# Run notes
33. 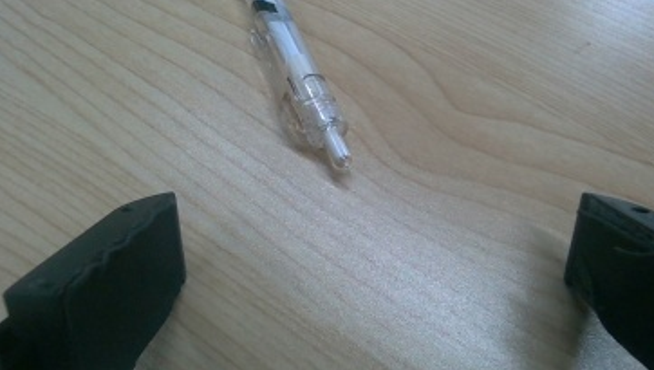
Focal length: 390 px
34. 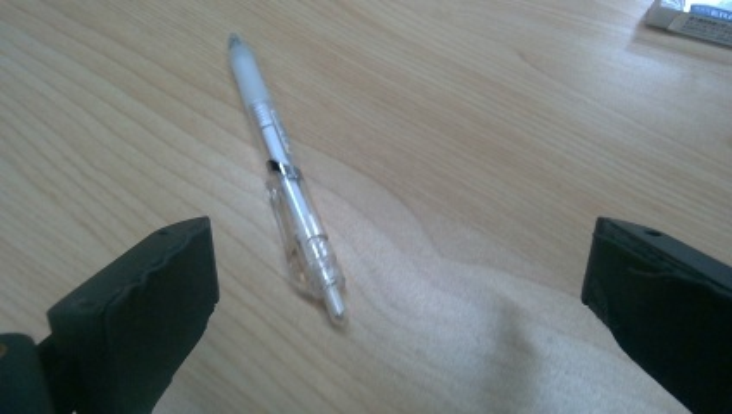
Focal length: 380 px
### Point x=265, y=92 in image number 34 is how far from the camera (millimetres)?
162 mm

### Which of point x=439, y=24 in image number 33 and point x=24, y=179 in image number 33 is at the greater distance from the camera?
point x=439, y=24 in image number 33

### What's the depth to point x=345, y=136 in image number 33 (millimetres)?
115 mm

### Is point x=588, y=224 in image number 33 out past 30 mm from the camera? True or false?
true

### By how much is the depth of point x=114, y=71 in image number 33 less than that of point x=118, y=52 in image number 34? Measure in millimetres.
61 mm

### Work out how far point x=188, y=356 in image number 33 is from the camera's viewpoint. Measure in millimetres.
91 mm

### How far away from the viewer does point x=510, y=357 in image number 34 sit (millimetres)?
117 mm

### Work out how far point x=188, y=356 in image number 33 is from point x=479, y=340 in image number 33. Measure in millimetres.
68 mm

